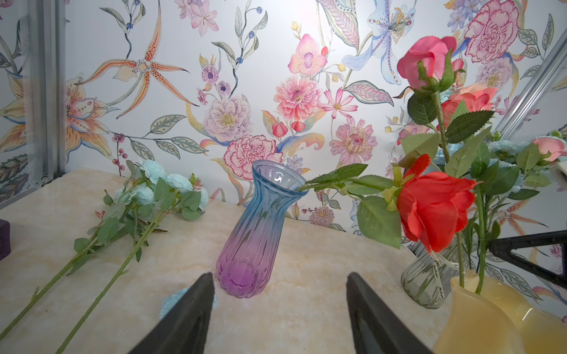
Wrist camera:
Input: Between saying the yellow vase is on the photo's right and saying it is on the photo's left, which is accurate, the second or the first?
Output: the first
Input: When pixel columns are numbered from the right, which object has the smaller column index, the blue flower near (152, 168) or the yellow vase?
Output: the yellow vase
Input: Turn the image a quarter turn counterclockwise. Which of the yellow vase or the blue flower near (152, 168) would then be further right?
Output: the yellow vase
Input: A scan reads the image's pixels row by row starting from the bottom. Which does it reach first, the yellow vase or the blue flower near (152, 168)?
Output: the yellow vase
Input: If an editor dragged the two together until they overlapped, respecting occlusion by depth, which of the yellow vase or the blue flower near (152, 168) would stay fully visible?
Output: the yellow vase
